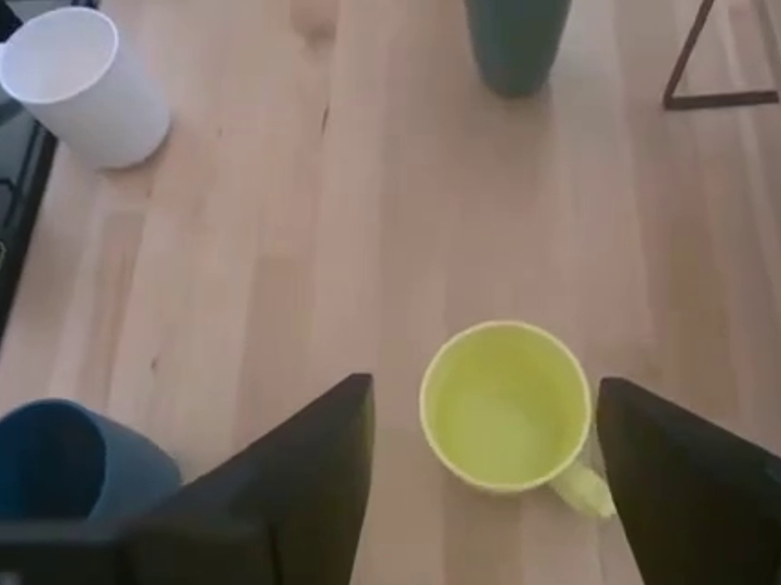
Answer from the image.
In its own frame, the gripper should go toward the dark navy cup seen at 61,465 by 0.230 metres left and 0.146 metres down.
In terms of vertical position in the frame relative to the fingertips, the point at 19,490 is further down.
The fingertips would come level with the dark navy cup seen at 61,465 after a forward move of 0.196 metres.
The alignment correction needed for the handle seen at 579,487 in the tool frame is 0.061 metres right and 0.128 metres down.
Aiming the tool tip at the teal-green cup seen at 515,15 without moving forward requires 0.041 metres right and 0.106 metres up.
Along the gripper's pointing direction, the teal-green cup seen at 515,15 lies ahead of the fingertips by 0.337 metres.
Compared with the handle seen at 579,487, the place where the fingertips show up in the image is higher.
